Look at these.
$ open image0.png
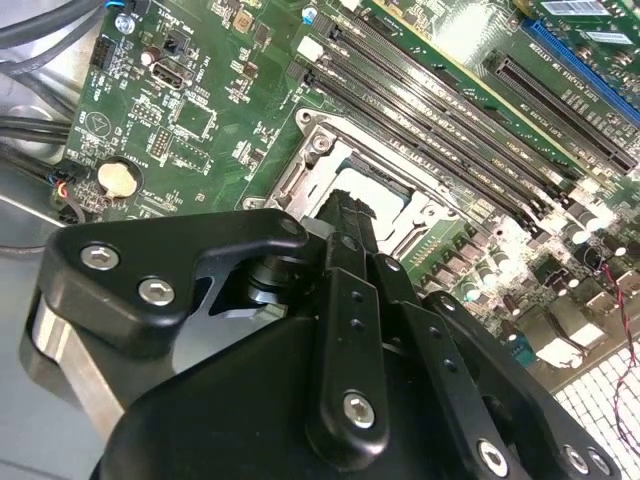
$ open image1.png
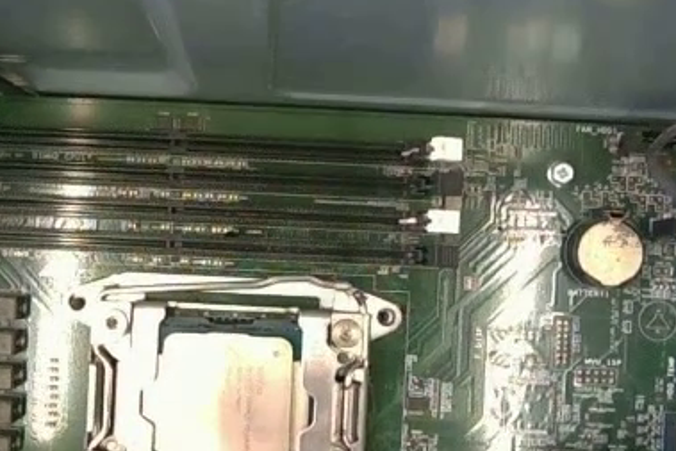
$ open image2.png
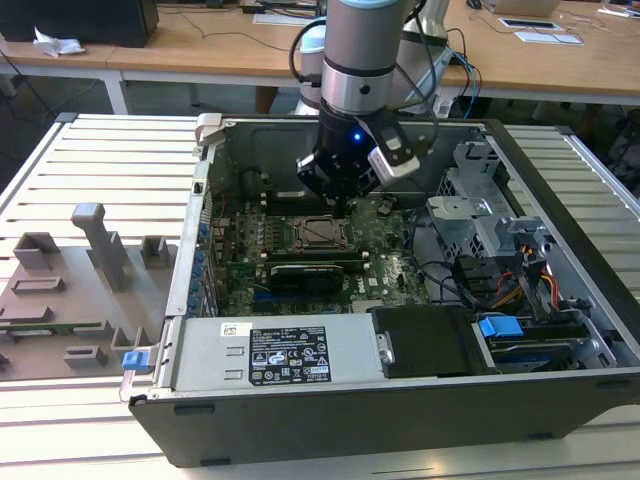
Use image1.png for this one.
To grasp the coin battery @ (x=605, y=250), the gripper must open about 2.4 cm.
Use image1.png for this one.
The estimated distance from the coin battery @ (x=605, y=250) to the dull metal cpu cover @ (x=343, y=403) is 9.1 cm.
